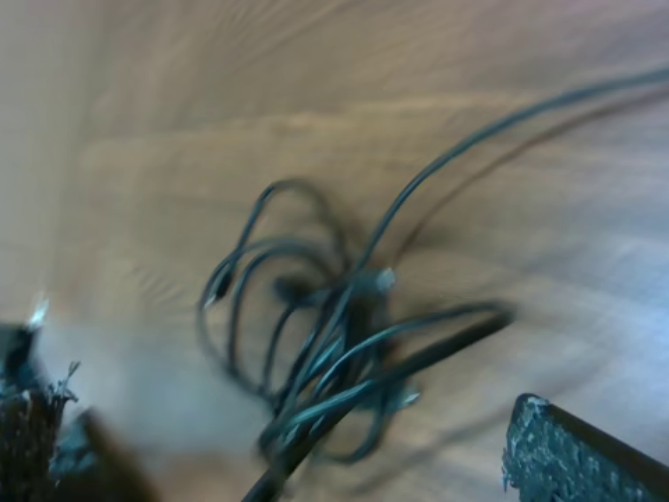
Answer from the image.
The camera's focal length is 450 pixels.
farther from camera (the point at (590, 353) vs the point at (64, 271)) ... the point at (64, 271)
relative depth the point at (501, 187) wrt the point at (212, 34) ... -26.5 centimetres
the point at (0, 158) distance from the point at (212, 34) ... 57.8 centimetres
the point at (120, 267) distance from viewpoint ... 56.7 centimetres
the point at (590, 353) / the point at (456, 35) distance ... 17.3 centimetres
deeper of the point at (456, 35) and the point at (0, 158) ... the point at (0, 158)
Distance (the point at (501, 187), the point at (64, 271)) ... 79.4 centimetres
